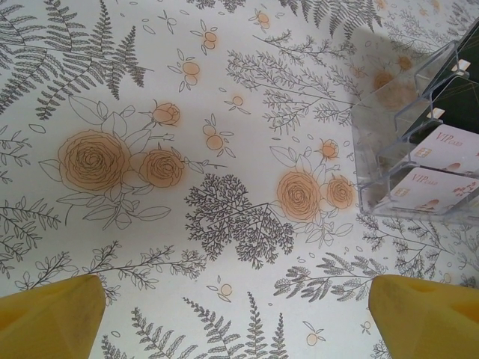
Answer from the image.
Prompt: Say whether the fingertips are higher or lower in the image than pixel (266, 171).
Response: lower

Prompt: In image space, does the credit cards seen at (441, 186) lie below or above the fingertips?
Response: above

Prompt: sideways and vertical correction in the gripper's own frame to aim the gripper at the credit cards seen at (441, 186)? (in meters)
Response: 0.165 right, 0.039 down

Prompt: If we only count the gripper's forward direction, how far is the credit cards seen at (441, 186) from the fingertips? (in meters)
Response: 0.146

